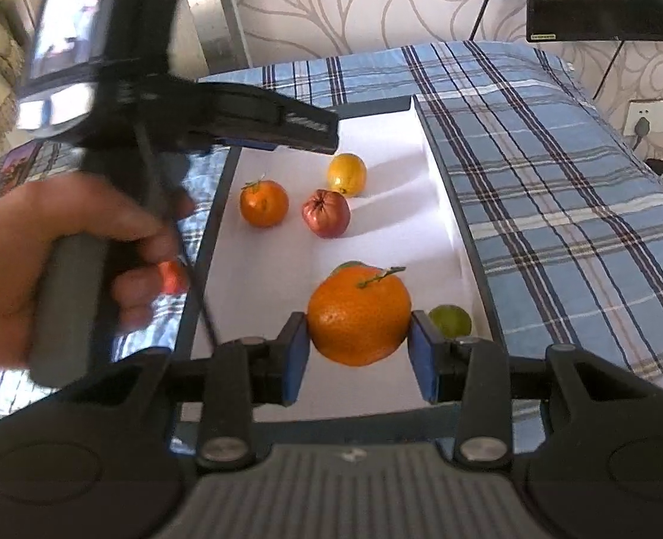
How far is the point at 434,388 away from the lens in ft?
0.32

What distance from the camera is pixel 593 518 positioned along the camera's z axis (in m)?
0.04

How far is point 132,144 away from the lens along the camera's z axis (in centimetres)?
16.2

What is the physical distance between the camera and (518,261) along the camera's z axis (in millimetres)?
278

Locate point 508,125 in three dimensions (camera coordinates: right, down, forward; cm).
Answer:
(17.4, -14.0, 39.4)

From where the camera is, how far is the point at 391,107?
0.39 metres

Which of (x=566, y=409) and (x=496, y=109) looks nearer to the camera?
(x=566, y=409)

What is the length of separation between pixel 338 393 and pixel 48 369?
0.15 m

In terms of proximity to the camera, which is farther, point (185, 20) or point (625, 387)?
point (185, 20)

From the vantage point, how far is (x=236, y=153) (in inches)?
15.07

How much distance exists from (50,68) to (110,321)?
111 millimetres

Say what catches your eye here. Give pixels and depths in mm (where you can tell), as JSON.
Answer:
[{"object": "big orange", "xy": [359, 316], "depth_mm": 128}, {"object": "white box", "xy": [434, 182]}]

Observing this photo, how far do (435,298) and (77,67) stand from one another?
0.767 feet

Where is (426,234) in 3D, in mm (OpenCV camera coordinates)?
(68, -25, 313)

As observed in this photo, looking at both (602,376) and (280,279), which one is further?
(280,279)

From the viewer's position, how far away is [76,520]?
0.04 meters

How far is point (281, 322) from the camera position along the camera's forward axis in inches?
11.10
